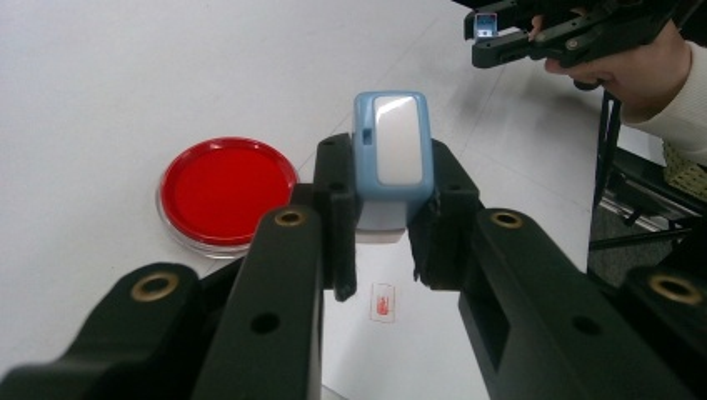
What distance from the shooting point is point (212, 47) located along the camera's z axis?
30.8 cm

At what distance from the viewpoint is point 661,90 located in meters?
0.288

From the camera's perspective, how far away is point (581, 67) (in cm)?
27.7

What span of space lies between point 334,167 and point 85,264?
6.31 inches

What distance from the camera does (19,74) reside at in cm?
24.6

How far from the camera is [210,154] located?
220 mm

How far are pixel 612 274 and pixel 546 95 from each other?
39.78 inches

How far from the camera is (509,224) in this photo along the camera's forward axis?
0.077 m

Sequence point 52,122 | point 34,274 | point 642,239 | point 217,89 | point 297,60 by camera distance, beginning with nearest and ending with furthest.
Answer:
point 34,274 < point 52,122 < point 217,89 < point 297,60 < point 642,239

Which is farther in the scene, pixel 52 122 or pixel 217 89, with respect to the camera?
pixel 217 89

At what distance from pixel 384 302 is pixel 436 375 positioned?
0.044 m

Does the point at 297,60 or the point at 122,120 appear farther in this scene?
the point at 297,60

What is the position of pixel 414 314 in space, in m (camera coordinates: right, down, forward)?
(0.034, 0.063, 0.198)

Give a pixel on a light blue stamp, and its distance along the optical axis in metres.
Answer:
[392, 157], 0.089 metres

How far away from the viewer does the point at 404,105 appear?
9.3 cm

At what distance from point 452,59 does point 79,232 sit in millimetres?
351

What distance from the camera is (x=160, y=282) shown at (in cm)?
6.2

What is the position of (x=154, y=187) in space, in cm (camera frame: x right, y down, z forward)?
(-11.7, -0.7, 21.4)
